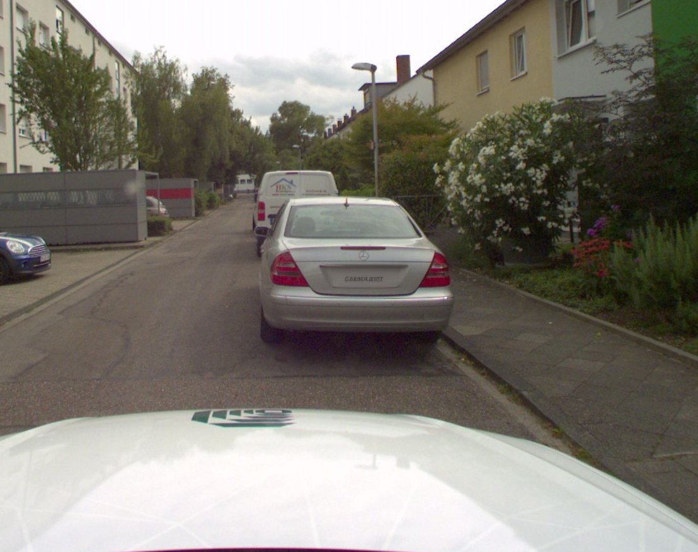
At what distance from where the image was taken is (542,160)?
9261 mm

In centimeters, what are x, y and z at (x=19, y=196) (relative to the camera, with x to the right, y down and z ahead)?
(-1034, -231, 1743)

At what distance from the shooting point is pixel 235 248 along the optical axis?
51.3 ft

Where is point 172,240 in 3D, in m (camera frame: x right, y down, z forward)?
(-5.98, -1.11, 19.69)

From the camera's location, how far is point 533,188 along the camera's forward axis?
915 cm

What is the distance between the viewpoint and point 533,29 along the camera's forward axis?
15.7 metres

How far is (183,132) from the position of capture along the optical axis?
46753 millimetres

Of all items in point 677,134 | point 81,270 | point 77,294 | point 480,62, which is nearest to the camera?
point 677,134

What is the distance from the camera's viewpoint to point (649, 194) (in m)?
7.88

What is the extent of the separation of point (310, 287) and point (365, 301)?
47 cm

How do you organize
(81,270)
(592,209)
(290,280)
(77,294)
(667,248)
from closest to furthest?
(290,280)
(667,248)
(77,294)
(592,209)
(81,270)

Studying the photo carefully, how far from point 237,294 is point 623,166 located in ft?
17.3

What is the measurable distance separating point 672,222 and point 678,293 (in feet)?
3.17

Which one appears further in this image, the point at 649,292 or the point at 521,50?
the point at 521,50

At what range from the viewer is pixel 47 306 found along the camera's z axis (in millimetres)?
8418

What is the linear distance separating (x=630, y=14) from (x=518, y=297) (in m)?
6.99

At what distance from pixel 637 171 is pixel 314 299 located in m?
5.10

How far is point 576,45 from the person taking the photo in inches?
561

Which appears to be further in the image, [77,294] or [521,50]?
[521,50]

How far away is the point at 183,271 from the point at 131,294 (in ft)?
7.81

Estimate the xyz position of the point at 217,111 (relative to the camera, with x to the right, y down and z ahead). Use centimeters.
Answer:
(-1053, -1269, 4605)

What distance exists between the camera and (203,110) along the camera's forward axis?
1827 inches

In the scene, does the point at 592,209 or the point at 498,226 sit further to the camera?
the point at 592,209
